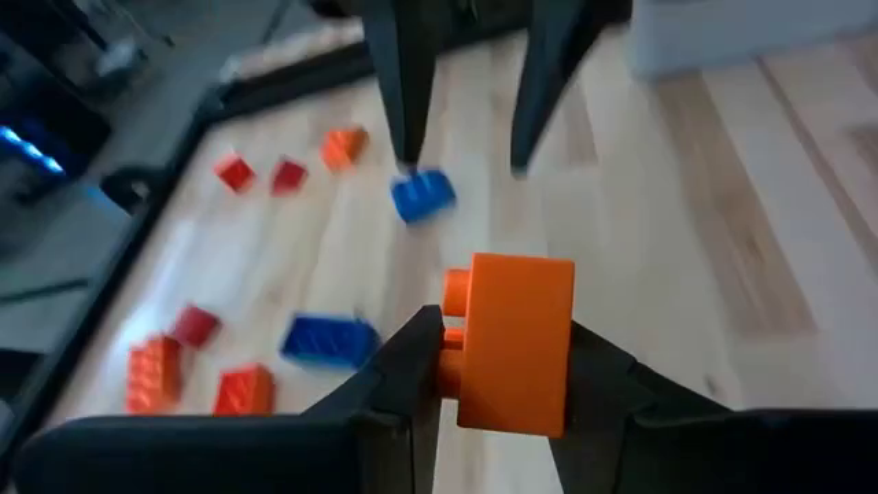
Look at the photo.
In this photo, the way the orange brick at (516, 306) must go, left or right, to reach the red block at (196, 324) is left.
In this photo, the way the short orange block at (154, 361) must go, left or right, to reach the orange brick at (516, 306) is right.
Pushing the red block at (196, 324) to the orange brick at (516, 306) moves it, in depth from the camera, closer
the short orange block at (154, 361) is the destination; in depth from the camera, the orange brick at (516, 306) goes farther
